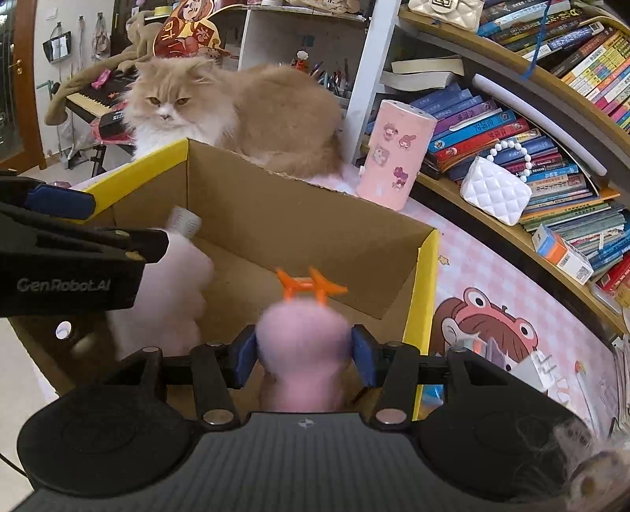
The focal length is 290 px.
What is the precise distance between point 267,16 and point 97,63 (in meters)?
0.738

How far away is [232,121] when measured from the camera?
39.5cm

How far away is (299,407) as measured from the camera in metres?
0.107

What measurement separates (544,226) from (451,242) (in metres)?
0.221

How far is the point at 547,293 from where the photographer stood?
39.5cm

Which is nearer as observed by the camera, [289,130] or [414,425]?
[414,425]

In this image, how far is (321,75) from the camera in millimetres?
706

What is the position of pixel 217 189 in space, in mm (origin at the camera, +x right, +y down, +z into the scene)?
(-81, -68, 266)

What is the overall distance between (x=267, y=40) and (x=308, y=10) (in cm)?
23.2

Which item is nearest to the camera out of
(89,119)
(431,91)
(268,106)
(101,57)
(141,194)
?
(141,194)

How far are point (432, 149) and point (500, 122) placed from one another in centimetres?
15.7

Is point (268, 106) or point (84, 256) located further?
point (268, 106)

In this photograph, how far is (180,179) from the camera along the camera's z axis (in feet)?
0.854

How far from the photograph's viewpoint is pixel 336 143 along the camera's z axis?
1.731ft

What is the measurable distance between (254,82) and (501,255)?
53.9 cm

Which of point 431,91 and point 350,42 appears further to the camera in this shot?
point 350,42

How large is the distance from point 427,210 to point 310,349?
449 mm

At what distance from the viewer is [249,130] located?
423 millimetres

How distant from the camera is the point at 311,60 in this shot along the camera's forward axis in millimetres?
775

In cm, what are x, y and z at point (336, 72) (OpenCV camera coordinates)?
(9.2, -52.1, 68.8)

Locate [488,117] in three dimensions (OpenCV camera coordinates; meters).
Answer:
(0.344, -0.268, 0.419)

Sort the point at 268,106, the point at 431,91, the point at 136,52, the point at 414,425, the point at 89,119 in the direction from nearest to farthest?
the point at 414,425
the point at 268,106
the point at 431,91
the point at 89,119
the point at 136,52

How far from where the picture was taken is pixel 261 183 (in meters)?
0.247
